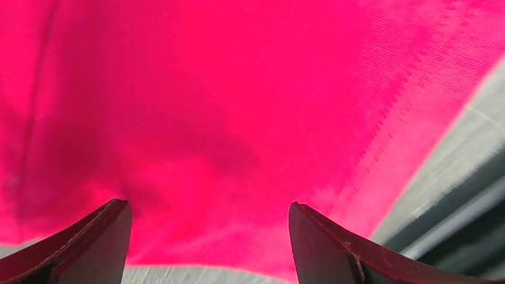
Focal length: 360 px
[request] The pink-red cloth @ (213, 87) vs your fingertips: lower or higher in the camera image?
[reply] In the camera image, the pink-red cloth @ (213, 87) appears higher than the fingertips.
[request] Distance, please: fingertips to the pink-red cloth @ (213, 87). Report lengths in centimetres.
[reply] 5.3 cm, roughly.
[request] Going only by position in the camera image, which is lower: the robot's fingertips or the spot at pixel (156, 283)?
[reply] The spot at pixel (156, 283) is lower in the camera image.
